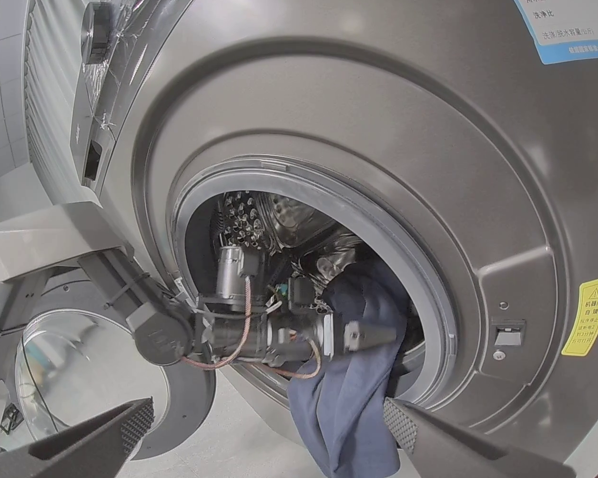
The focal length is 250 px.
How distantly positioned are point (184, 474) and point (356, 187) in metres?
0.880

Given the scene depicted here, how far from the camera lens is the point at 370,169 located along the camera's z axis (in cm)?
13.0

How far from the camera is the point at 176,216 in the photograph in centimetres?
24.4

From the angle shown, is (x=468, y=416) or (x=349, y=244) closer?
(x=468, y=416)

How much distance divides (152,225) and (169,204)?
7.2 centimetres

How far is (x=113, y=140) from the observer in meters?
0.221

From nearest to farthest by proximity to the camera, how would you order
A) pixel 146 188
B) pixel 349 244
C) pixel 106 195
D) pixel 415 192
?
pixel 415 192 < pixel 146 188 < pixel 106 195 < pixel 349 244

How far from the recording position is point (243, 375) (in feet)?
1.305

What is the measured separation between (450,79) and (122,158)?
29.5 centimetres

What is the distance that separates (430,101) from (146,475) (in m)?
1.070

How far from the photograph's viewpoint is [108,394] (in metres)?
0.301

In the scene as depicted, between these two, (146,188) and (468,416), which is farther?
(146,188)

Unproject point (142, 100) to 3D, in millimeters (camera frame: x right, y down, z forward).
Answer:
(-123, -120, 168)

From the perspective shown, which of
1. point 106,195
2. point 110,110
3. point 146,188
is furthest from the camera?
point 106,195

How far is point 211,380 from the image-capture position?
14.50 inches

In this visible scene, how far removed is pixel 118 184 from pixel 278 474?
2.304 feet

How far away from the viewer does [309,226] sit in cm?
54.5

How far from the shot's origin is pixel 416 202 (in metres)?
0.126

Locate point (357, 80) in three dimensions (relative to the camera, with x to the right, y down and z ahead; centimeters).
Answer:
(2.8, -7.4, 10.7)

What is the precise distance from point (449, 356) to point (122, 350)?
0.426 metres

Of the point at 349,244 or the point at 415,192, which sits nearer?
the point at 415,192

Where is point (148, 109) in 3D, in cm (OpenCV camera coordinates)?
(-12.0, -11.3, 17.3)

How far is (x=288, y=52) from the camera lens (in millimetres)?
112
